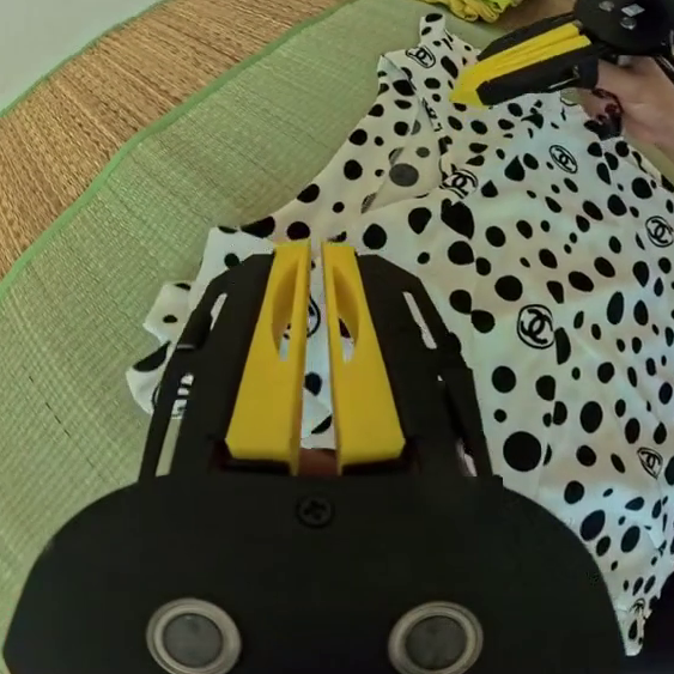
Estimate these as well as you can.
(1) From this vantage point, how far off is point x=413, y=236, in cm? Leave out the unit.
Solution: 23.7
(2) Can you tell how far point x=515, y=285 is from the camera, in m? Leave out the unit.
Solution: 0.231
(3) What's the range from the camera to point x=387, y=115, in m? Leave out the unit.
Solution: 0.253
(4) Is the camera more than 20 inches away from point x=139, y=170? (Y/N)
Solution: N
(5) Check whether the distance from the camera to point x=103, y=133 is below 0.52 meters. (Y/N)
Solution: Y
